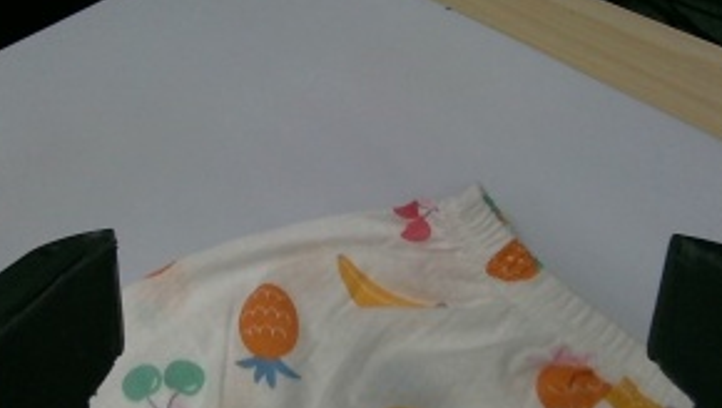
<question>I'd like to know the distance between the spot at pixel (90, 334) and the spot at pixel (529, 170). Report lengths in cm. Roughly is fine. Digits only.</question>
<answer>22</answer>
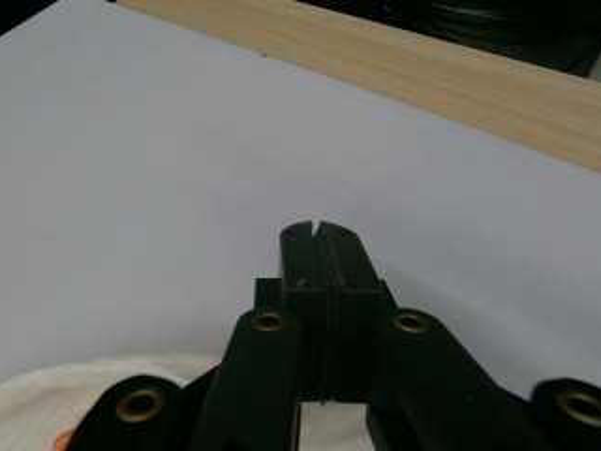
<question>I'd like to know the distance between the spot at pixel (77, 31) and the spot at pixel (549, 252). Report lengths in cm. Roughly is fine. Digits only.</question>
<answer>34</answer>
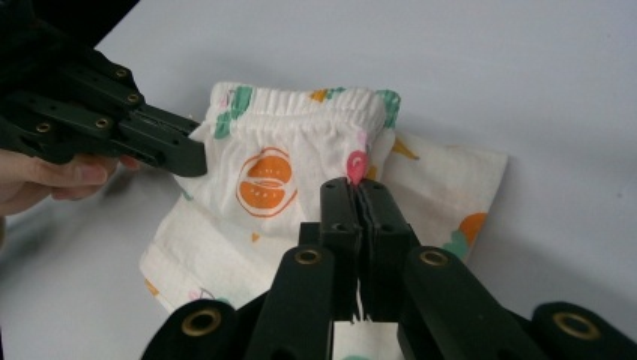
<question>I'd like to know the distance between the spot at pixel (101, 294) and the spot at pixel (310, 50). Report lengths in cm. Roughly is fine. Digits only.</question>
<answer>21</answer>
